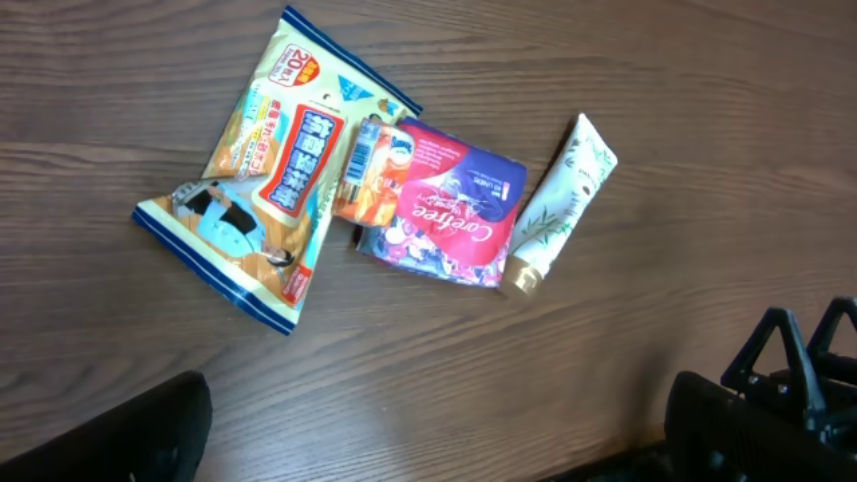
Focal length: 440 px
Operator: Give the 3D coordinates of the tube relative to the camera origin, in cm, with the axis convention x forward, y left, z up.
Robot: (44.4, -12.9, 3.6)
